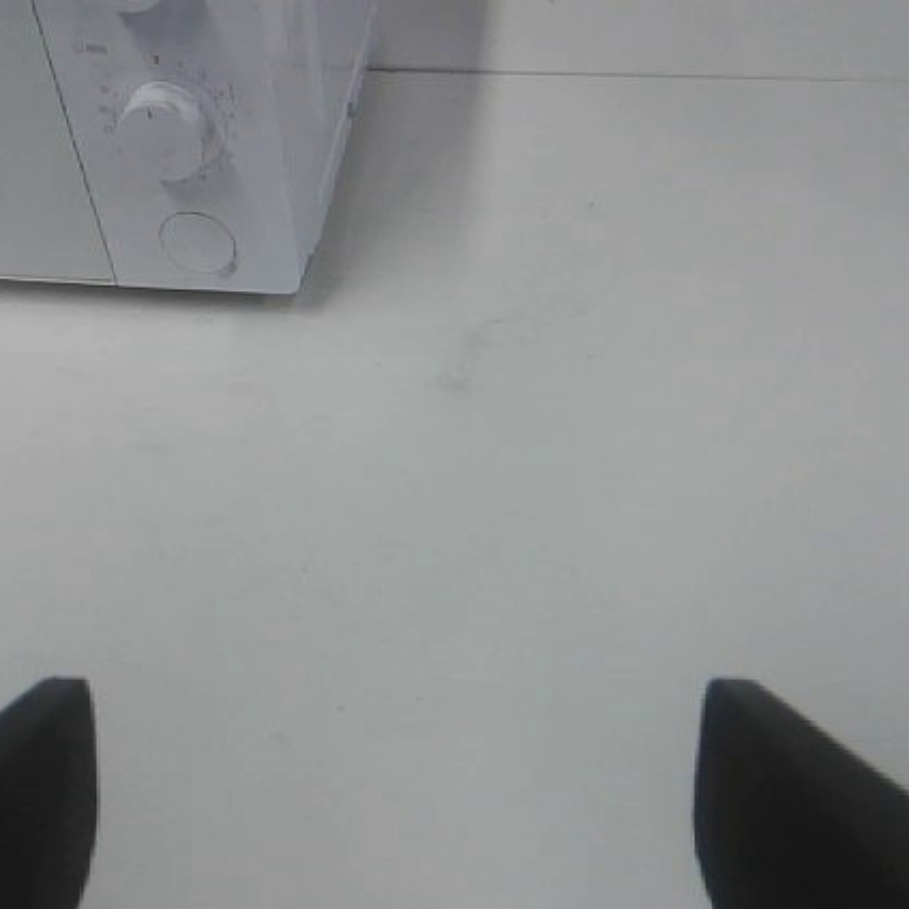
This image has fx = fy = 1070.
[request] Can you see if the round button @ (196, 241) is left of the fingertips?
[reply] yep
